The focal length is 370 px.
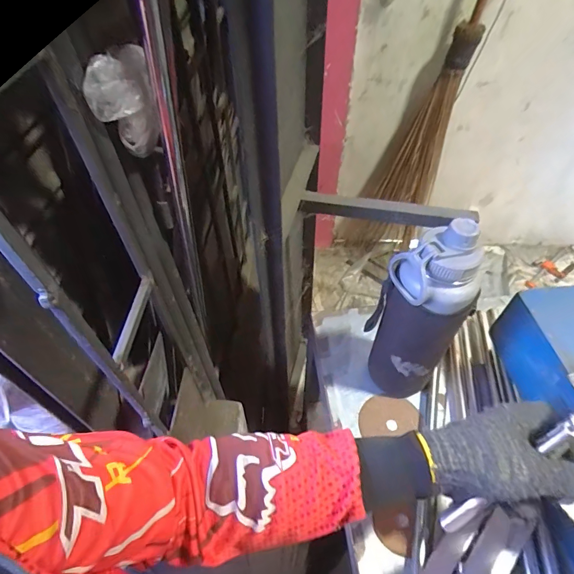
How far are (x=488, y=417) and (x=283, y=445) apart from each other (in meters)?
0.191

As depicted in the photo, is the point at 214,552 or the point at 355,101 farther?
the point at 355,101

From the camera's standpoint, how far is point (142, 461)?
0.974 ft

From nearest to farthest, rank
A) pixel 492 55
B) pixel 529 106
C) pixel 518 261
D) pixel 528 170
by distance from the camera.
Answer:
1. pixel 492 55
2. pixel 529 106
3. pixel 528 170
4. pixel 518 261

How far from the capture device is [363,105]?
108.0cm

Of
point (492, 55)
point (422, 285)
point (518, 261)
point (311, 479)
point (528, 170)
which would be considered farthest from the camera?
point (518, 261)

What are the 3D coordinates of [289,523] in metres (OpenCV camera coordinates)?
(0.003, 0.207, 0.326)

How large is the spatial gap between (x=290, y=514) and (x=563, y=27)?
1.272 m

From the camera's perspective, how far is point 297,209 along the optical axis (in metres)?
0.601

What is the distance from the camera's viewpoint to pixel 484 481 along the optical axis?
1.011 feet

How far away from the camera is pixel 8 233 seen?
23.5cm

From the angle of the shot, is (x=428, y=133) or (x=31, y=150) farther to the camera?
(x=428, y=133)

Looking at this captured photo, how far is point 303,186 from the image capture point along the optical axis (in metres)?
0.605

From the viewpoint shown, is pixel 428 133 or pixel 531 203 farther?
pixel 531 203

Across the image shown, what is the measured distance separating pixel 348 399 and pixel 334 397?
23mm

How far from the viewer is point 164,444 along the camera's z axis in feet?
1.094

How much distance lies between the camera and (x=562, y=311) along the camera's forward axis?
0.482 m

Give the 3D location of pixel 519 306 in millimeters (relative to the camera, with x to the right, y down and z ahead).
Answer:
(312, 26, 501)

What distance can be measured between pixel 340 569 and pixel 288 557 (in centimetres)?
32.2

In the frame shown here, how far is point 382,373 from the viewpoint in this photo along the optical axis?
0.577 m

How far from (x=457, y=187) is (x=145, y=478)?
129.5 cm

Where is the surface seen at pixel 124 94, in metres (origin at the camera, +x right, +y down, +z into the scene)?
(-0.134, -0.159, 0.308)

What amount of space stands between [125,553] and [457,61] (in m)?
1.200
